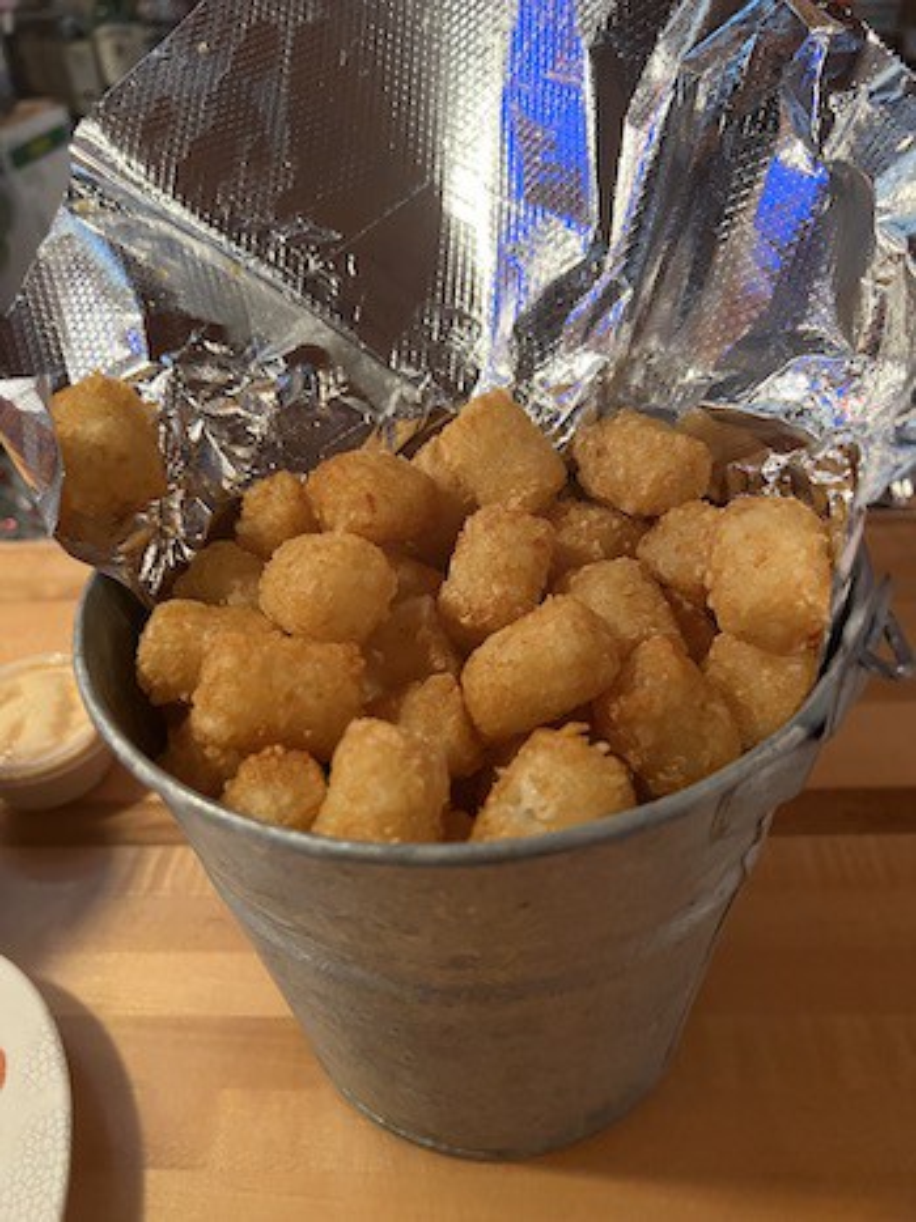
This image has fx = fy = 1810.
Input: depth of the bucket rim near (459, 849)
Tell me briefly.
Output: About 290 mm from the camera.
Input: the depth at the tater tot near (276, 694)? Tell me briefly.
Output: Its depth is about 342 mm.
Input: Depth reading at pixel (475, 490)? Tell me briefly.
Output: Its depth is about 395 mm.
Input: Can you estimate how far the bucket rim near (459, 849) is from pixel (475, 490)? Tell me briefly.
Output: My estimate is 123 mm.
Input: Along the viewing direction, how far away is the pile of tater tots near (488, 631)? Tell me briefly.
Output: Close to 368 mm.
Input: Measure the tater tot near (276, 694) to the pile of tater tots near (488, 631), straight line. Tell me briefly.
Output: About 49 mm.
